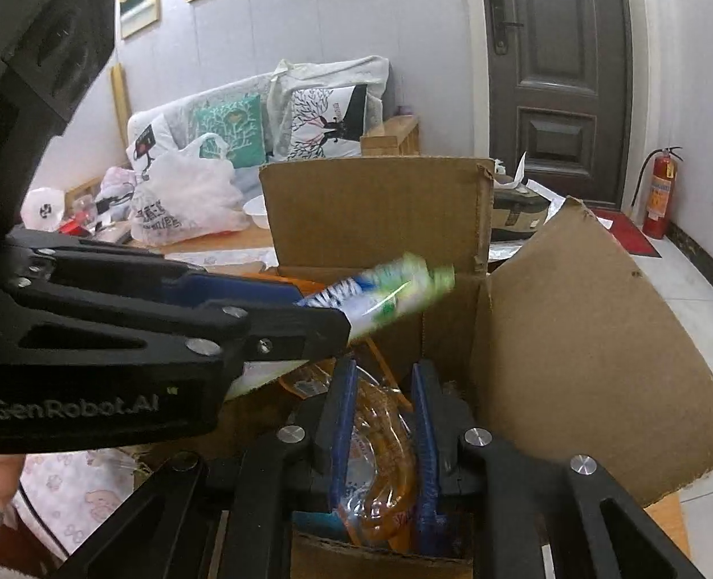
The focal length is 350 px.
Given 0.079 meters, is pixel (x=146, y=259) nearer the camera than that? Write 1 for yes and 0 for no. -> 0
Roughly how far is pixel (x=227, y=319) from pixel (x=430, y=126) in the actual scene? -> I get 1.79 meters.
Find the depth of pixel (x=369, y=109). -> Maybe 1.49 meters.
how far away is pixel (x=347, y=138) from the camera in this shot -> Around 1.50 meters.
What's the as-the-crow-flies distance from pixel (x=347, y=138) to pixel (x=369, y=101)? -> About 0.21 meters, straight-line.
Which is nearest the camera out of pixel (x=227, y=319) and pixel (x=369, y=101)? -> The nearer one is pixel (x=227, y=319).
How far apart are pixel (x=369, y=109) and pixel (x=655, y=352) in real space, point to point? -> It's about 1.65 meters.
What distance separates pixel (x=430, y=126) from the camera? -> Roughly 1.62 meters from the viewpoint.
